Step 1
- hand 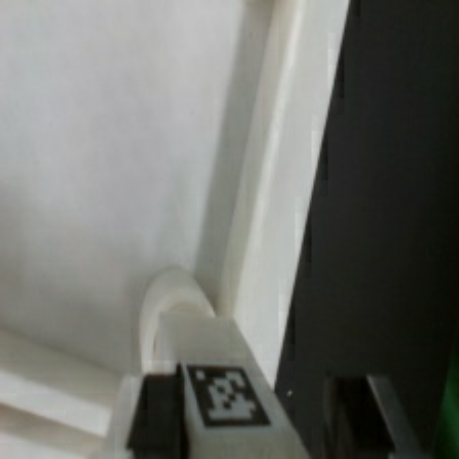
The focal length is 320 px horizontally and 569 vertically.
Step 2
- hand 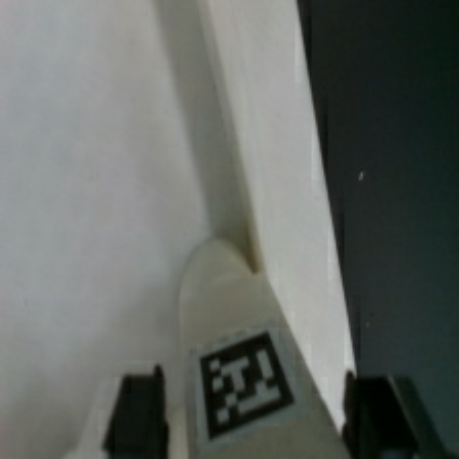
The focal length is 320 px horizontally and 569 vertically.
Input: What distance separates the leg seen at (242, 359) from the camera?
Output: 8.6 centimetres.
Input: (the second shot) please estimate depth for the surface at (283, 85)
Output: 10.6 centimetres.
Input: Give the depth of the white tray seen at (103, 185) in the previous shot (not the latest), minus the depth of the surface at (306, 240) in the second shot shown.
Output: 2.6 centimetres.
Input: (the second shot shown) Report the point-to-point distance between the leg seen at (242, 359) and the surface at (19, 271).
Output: 8.8 centimetres.
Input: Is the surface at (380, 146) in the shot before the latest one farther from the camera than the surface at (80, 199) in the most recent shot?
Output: Yes.
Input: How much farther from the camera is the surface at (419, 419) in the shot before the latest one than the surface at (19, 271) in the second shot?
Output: 10.3 centimetres.
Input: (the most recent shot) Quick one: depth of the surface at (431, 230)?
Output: 16.3 centimetres.
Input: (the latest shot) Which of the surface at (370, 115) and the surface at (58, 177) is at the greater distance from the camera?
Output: The surface at (370, 115).
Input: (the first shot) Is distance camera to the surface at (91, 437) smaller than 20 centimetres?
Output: Yes.
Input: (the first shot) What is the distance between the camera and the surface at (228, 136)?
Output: 16.1 centimetres.
